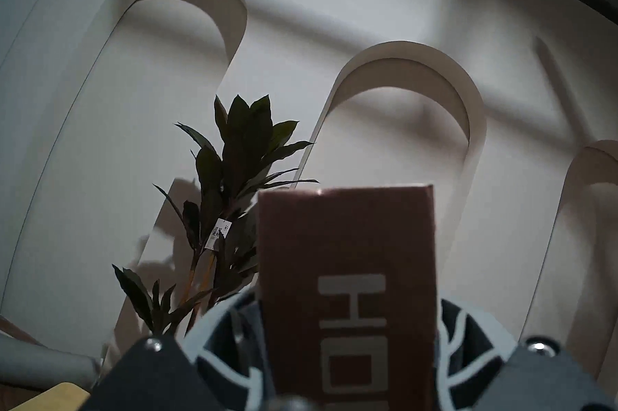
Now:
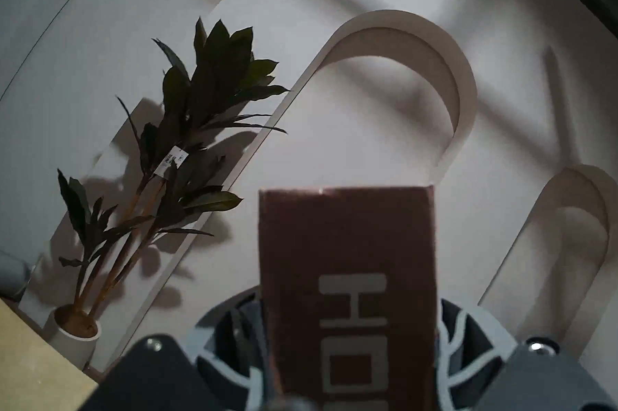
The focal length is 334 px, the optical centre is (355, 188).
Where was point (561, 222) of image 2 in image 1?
[591, 201]
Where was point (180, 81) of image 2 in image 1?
[213, 159]
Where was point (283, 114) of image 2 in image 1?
[305, 164]
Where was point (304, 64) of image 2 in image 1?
[317, 115]
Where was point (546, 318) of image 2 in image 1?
[599, 296]
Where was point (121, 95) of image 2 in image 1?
[155, 181]
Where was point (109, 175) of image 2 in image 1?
[159, 257]
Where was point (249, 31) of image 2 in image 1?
[266, 98]
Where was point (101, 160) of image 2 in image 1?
[148, 245]
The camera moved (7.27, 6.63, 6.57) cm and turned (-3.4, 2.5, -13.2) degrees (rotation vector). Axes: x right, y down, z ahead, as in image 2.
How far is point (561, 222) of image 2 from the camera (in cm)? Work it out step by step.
Match in image 1: (591, 201)
Lens distortion: too large to triangulate
Depth ≈ 188.9 cm
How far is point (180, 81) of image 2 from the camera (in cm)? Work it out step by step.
Match in image 1: (213, 159)
Lens distortion: too large to triangulate
Depth ≈ 110.3 cm
